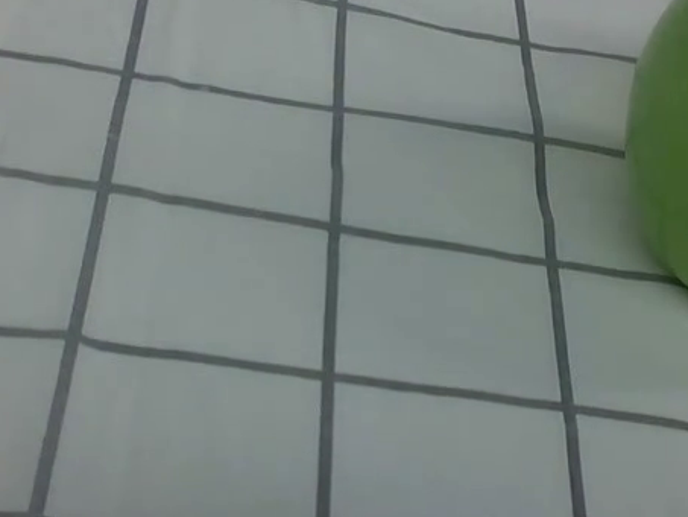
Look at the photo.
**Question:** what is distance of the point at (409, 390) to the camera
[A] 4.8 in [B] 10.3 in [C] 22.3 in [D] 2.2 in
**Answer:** B

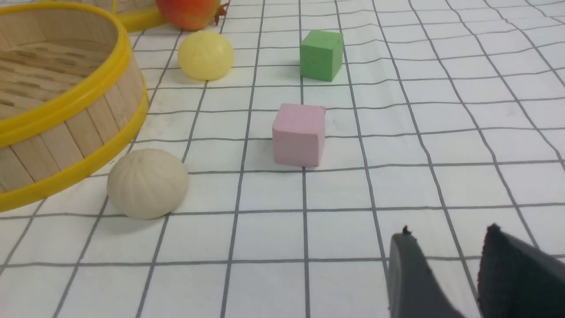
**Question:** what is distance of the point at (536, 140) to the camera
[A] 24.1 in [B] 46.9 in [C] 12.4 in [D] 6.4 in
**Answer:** C

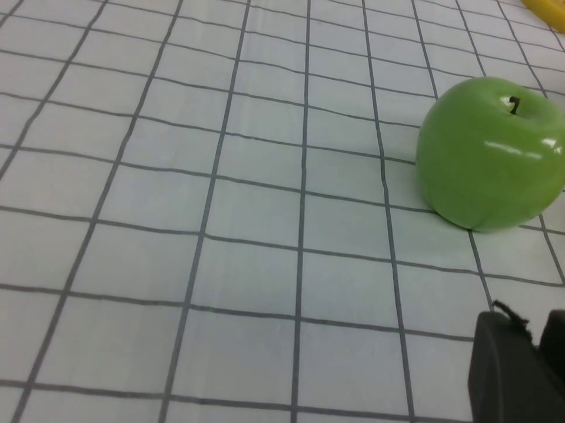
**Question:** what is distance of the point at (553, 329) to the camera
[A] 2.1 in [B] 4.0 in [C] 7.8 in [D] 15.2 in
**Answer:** B

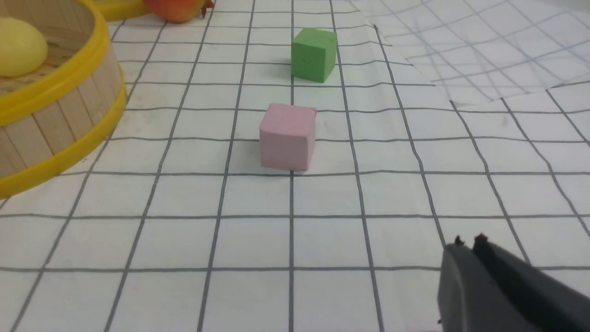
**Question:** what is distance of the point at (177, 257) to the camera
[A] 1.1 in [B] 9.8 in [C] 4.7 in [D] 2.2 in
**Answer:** B

